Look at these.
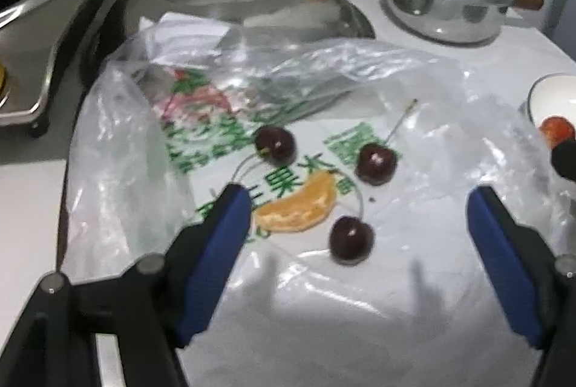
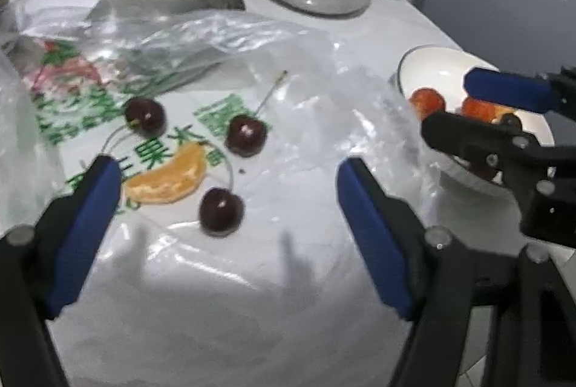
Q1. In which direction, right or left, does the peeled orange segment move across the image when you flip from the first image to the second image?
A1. Left.

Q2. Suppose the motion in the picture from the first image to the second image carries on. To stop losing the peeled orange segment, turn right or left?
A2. Left.

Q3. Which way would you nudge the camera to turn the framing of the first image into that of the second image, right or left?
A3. Right.

